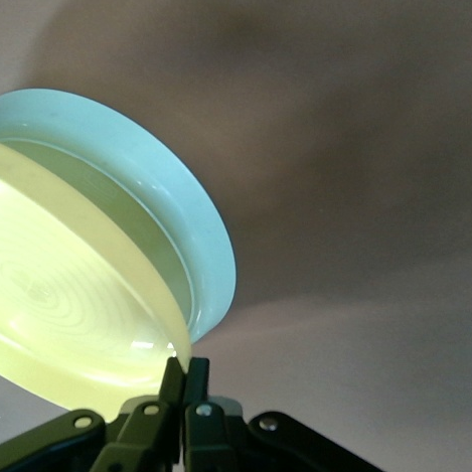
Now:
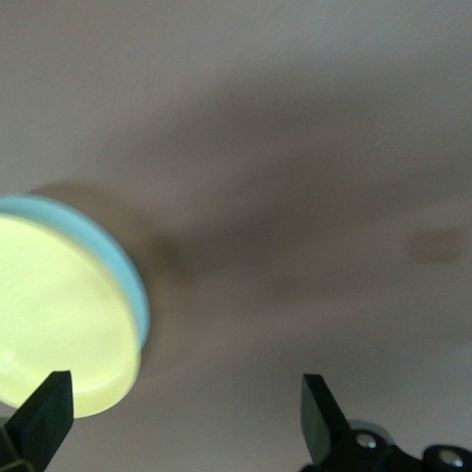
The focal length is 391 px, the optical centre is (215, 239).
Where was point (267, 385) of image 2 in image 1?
[433, 355]
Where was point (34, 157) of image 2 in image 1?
[9, 18]
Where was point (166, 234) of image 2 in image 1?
[240, 115]
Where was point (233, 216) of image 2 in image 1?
[372, 47]
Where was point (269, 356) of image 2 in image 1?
[440, 311]
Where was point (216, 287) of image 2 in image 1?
[340, 200]
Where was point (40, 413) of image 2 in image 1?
on the gripper
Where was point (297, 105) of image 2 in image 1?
out of view
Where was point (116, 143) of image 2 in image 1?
out of view
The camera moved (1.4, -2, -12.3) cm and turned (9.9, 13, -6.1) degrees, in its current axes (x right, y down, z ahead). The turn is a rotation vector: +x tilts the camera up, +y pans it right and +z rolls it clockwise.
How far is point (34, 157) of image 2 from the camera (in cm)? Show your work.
In image 1: (9, 18)
Lens distortion: small
Without the rotation = (9, 18) rotated by (-9.9, -13, 6.1) degrees = (-71, 49)
Disparity in y = 49 - 157 = -108 px
Pixels from centre = 49 - 239 = -190 px
Depth = (focal length * move down - pixels from centre * move ahead) / disparity = (391 * (-2) - (-190) * (-12.3)) / (-108) = (-782 - 2337) / (-108) = -3119 / (-108) = 28.9 cm
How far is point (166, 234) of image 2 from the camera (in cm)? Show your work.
In image 1: (240, 115)
Lens distortion: small
Without the rotation = (240, 115) rotated by (-9.9, -13, 6.1) degrees = (161, 184)
Disparity in y = 184 - 234 = -50 px
Pixels from centre = 184 - 239 = -55 px
Depth = (focal length * move down - pixels from centre * move ahead) / disparity = (391 * (-2) - (-55) * (-12.3)) / (-50) = (-782 - 676.5) / (-50) = -1458.5 / (-50) = 29.2 cm
